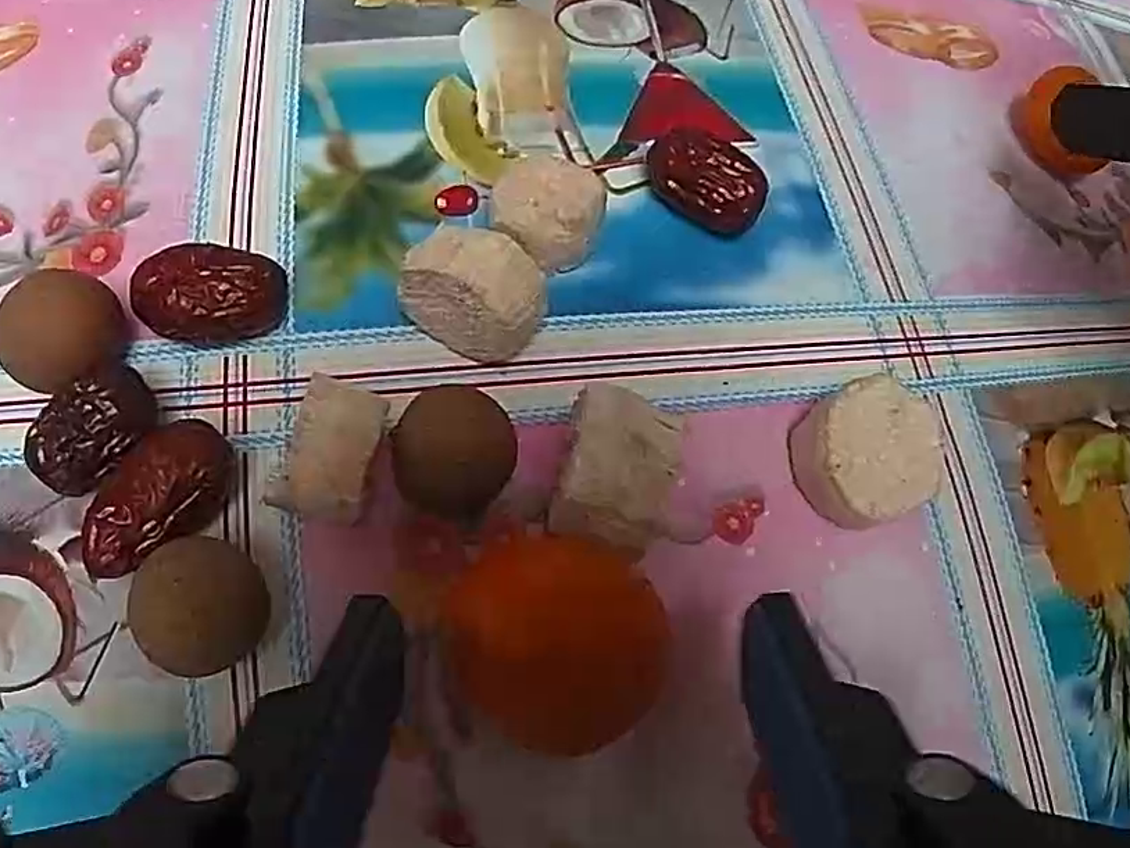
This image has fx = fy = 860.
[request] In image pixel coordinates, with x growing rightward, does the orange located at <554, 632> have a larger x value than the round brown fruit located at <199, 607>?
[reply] yes
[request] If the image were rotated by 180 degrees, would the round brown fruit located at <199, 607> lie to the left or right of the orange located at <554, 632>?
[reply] right
